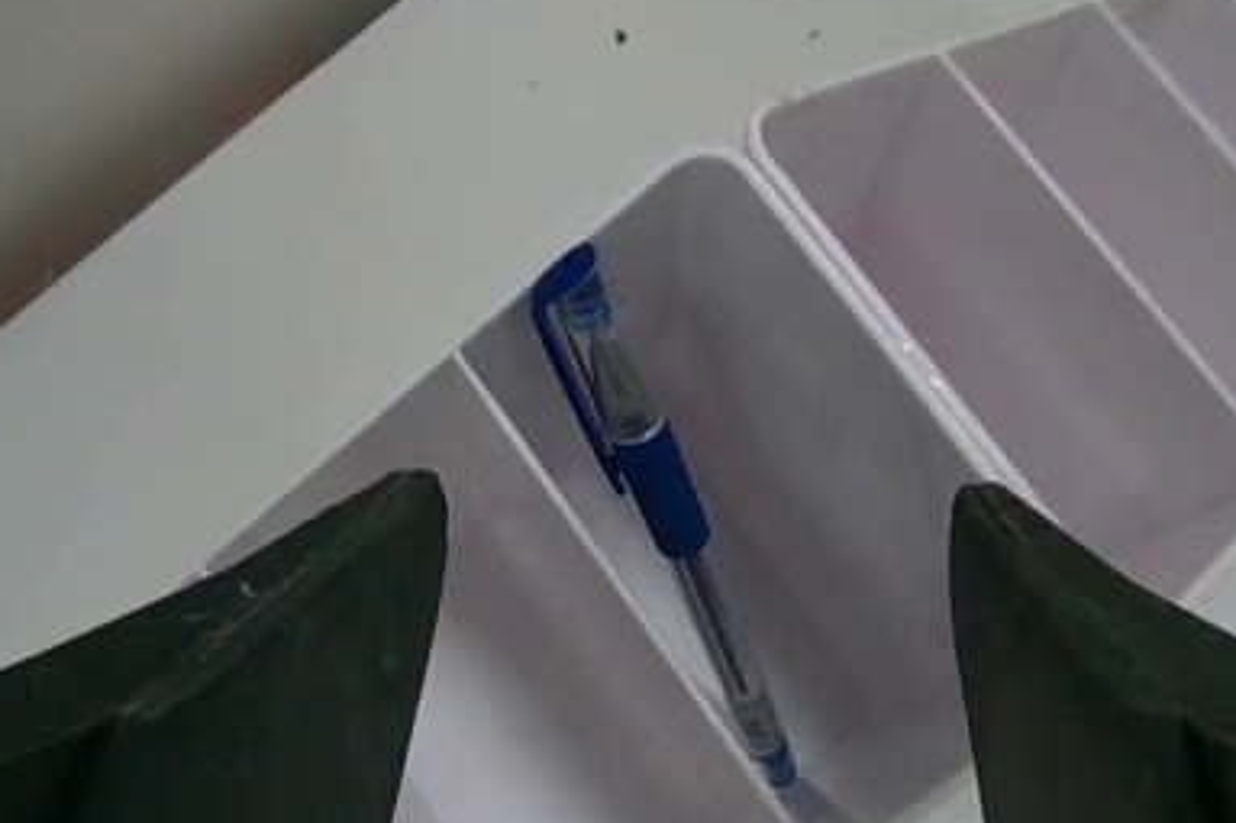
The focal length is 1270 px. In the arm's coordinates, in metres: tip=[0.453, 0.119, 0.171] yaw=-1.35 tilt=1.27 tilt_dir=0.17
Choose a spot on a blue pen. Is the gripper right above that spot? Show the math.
Blue pen: pixel (630, 437)
Going straight down, the gripper lands at: (647, 597)
Offset right in the picture ≈ -0.004 m
Offset up in the picture ≈ 0.023 m
Picture right, in the arm's axes = (cos(yaw), sin(yaw)) = (cos(-1.35), sin(-1.35)) = (0.219, -0.976)
Picture up, in the arm's axes = (-sin(yaw), cos(yaw)) = (0.976, 0.219)
Move = offset right × picture right + offset up × picture up = -0.004 × (0.219, -0.976) + 0.023 × (0.976, 0.219) = (0.022, 0.009) m
Target = tip + move = (0.453, 0.119) + (0.022, 0.009) = (0.475, 0.128) m
Distance to move = √(0.022² + 0.009²) = 0.024 m
Lined up (within 0.02 m)? 0.024 ≥ 0.02, so no
